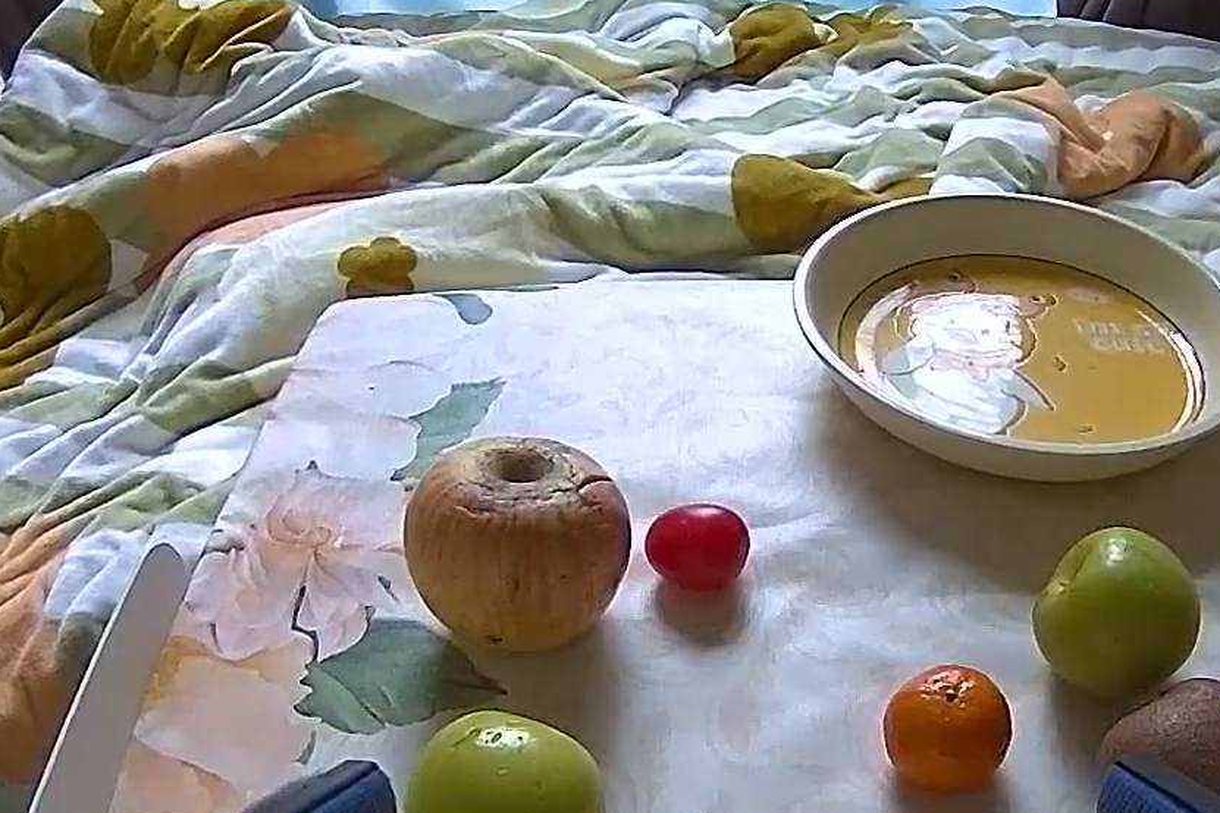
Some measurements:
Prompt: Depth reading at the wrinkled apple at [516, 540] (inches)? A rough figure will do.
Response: Measured from the camera, the wrinkled apple at [516, 540] is 12 inches away.

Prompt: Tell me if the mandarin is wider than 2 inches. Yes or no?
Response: No

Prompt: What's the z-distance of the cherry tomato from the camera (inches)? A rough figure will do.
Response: The picture puts the cherry tomato at a depth of 14 inches.

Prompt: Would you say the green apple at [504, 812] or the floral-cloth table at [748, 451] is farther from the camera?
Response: Between the green apple at [504, 812] and the floral-cloth table, the object deeper in the scene is the floral-cloth table.

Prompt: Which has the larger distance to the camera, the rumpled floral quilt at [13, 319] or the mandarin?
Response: Seen from the camera, of the rumpled floral quilt and the mandarin the further one is the rumpled floral quilt.

